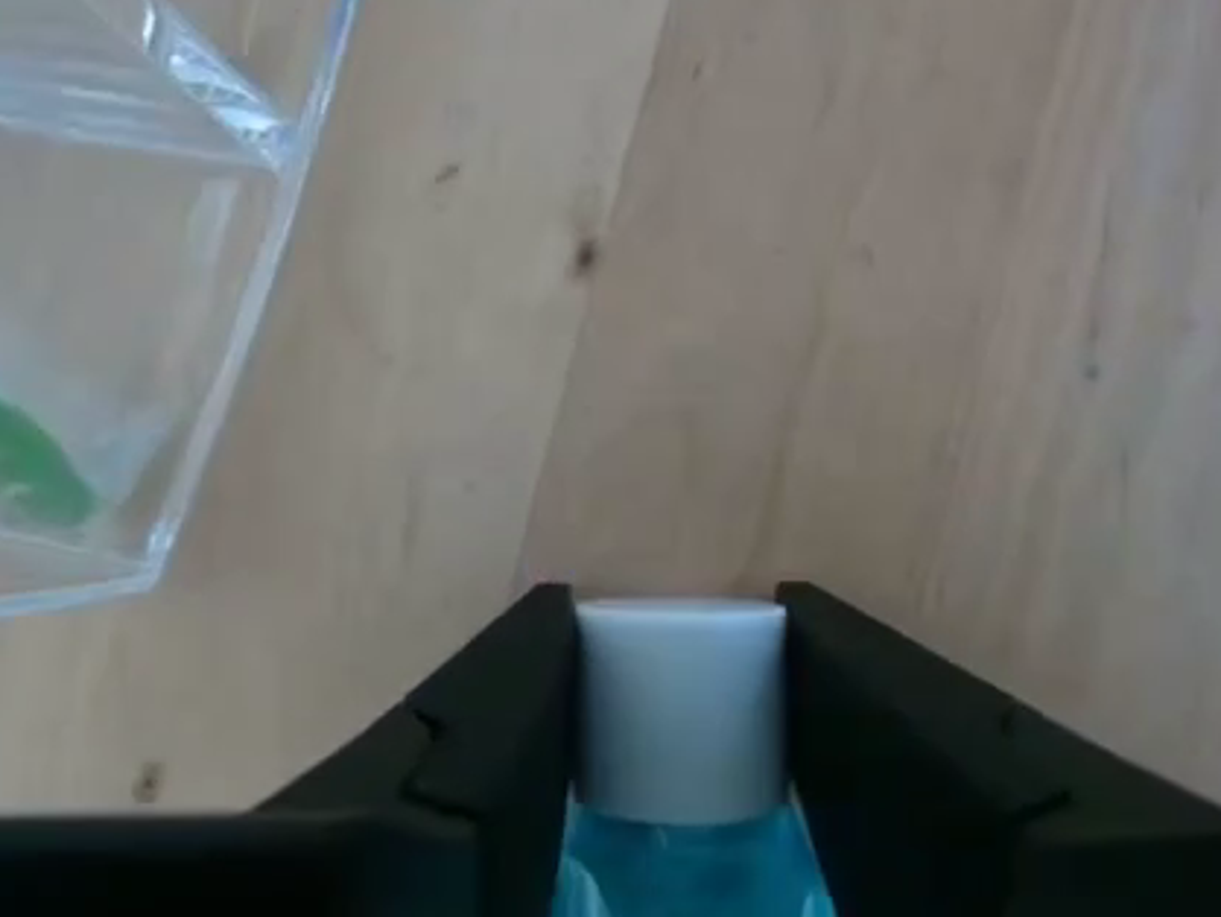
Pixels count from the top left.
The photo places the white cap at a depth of 3 inches.
